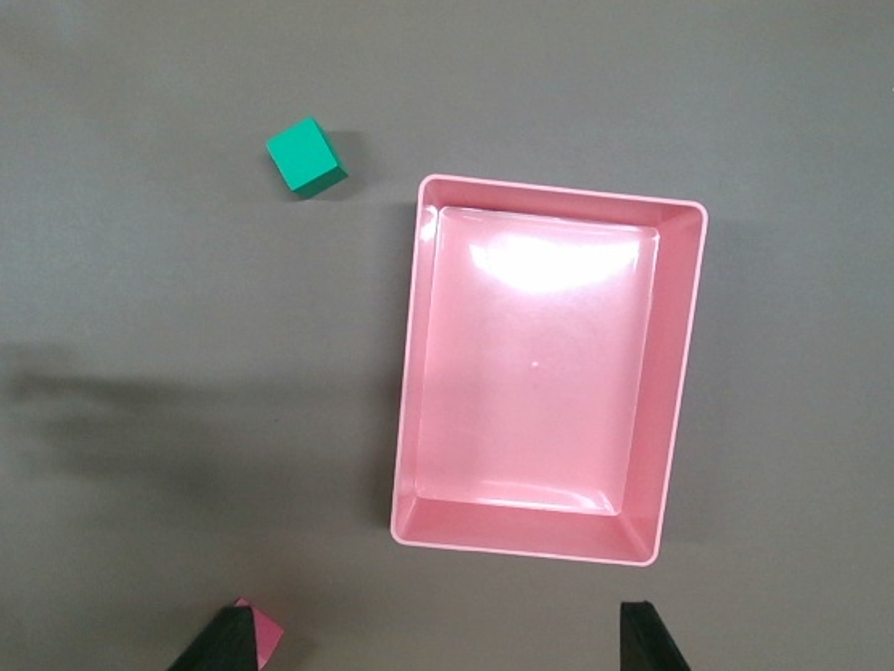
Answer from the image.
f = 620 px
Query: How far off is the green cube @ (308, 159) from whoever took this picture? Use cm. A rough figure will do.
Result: 56 centimeters.
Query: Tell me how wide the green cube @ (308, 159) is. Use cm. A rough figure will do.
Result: 5 centimeters.
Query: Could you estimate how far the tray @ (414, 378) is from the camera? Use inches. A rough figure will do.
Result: 23 inches.
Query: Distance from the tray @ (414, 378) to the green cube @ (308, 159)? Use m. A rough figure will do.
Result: 0.22 meters.
